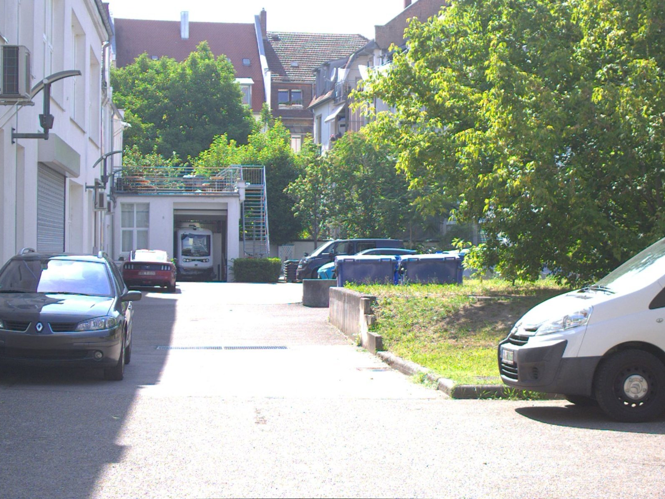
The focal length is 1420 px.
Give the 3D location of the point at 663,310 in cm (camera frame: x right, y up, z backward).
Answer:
(292, -54, -1264)

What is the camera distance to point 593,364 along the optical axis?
41.1 feet

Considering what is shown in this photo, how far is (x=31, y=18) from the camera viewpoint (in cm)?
2360

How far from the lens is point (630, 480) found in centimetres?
937

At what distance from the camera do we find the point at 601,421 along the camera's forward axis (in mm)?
12945

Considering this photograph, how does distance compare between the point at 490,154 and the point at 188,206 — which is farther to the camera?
the point at 188,206

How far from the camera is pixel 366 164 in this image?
235 ft

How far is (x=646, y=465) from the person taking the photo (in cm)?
1002

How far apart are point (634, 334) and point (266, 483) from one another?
4815mm

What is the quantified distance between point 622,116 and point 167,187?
183 ft

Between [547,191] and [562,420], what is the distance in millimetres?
7515

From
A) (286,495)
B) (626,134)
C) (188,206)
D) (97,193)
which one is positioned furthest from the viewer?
(188,206)

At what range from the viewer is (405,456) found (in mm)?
10375

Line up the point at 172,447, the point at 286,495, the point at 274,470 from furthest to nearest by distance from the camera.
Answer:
the point at 172,447
the point at 274,470
the point at 286,495

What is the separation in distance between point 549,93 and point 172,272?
89.4ft

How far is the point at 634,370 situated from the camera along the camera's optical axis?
1265 cm

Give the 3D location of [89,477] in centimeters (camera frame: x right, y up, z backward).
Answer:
(-154, -144, -901)

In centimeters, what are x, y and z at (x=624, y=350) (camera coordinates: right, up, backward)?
(262, -90, -1282)

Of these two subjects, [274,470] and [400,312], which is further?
[400,312]

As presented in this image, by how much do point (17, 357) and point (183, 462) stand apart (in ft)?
19.8

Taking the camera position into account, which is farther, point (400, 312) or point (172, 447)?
point (400, 312)

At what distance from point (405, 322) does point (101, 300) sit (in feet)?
23.6

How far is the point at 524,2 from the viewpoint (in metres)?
23.3
